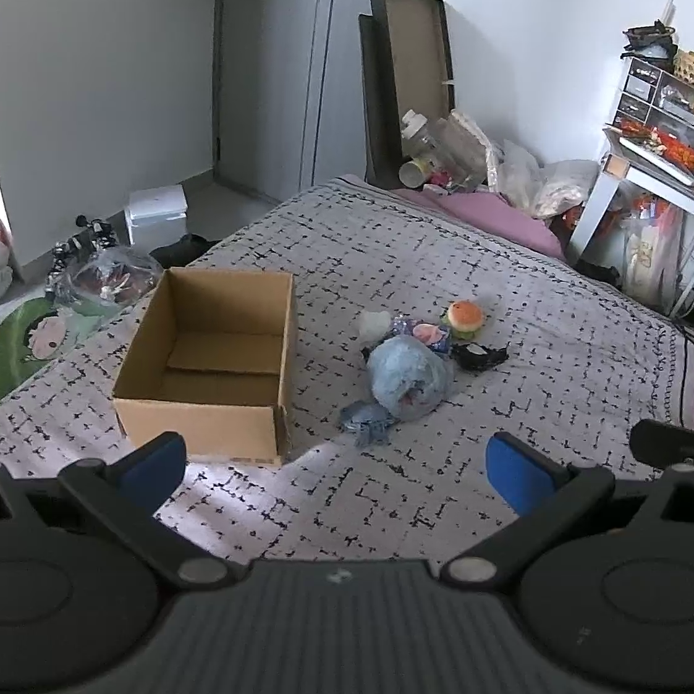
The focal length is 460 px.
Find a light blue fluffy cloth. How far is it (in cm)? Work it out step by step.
Location: (410, 380)
Edge pixels: (381, 404), (430, 350)
Span in pixels = √((430 - 381)² + (404 - 350)²) = 73 px
Actual span ≈ 7.2 cm
Depth = focal length · actual span / span in pixels = 460 · 7.2 / 73 = 45.4 cm
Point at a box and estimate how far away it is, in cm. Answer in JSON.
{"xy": [211, 355], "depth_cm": 51.8}
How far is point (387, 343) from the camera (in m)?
0.463
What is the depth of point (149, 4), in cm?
111.3
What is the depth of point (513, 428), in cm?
47.1
